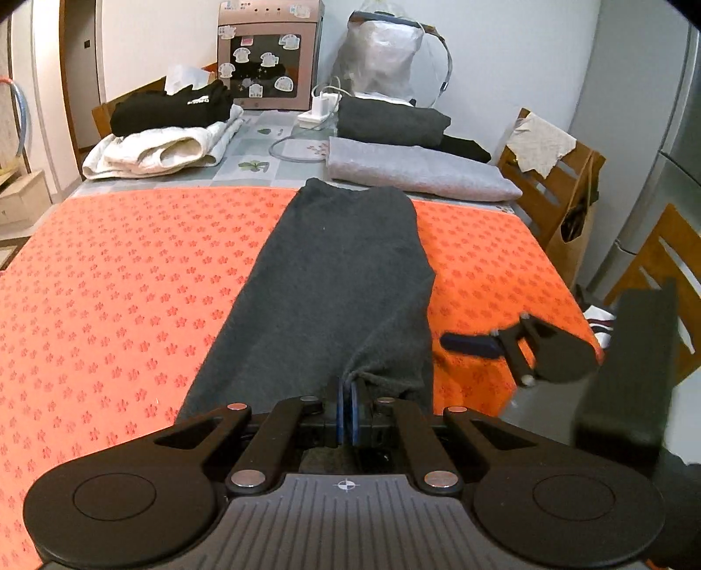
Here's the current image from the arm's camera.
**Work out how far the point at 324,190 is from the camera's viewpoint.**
0.388 m

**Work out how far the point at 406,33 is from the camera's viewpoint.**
0.544 m

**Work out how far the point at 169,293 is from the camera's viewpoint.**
0.283 m

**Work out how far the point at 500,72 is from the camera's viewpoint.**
0.865 m

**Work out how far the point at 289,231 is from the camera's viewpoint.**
0.339 m

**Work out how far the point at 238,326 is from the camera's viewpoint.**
0.248 m

